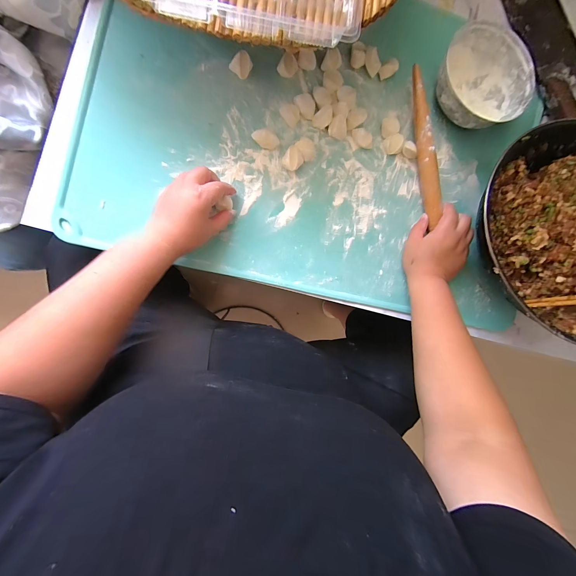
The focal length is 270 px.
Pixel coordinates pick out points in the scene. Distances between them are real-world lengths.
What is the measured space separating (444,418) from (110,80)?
1.943ft

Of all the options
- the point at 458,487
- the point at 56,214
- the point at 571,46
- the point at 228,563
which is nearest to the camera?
the point at 228,563

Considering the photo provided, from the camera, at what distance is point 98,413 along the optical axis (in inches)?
7.47

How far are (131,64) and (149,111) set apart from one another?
0.064 metres

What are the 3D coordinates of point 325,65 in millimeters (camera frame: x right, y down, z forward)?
(55, -328, 400)

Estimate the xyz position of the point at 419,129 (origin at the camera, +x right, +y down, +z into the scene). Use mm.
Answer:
(197, -239, 406)

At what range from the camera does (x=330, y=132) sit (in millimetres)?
399

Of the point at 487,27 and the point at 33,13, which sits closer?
the point at 33,13

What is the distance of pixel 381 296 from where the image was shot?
41.8 cm

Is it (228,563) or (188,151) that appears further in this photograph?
(188,151)

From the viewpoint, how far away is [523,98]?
1.348 feet

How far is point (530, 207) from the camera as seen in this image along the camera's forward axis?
1.303ft

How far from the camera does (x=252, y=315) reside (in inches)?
37.09

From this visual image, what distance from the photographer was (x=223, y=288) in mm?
939

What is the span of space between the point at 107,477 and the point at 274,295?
842mm

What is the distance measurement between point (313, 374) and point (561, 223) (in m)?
0.413

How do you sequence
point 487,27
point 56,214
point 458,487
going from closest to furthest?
point 458,487
point 56,214
point 487,27

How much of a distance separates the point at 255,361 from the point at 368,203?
0.288 meters

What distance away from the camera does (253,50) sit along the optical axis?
0.388 m

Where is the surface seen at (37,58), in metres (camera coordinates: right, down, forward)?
(-0.393, -0.361, 0.425)

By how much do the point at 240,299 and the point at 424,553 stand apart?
84.5cm

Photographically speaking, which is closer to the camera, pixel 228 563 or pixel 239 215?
pixel 228 563

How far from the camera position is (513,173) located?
412mm
